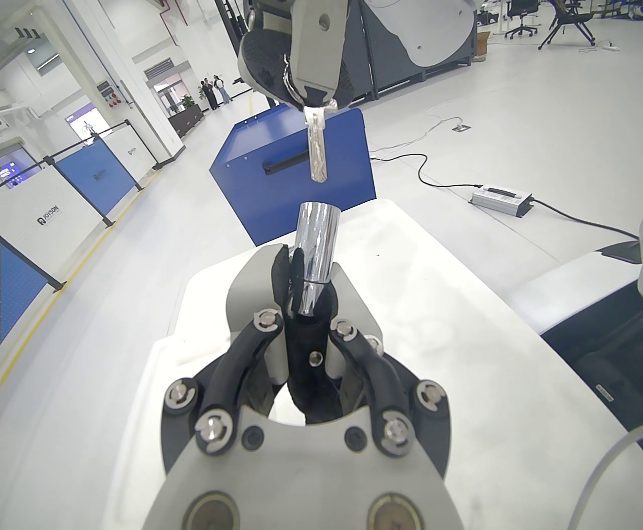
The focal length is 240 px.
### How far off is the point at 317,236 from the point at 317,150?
Approximately 5 centimeters

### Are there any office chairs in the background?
Yes, at the upper right

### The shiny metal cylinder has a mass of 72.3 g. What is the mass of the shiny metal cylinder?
72.3 g

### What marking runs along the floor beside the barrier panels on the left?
A yellow line

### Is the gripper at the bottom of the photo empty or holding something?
Holding

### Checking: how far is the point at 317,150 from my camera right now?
Approximately 12 centimeters

